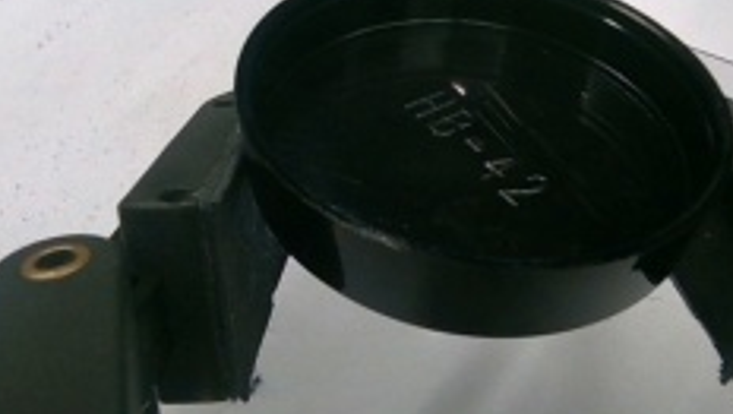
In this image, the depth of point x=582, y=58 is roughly eleven centimetres.
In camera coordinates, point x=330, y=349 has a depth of fourteen centimetres.
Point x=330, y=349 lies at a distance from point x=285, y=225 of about seven centimetres.
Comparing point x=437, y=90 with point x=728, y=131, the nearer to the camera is point x=728, y=131.
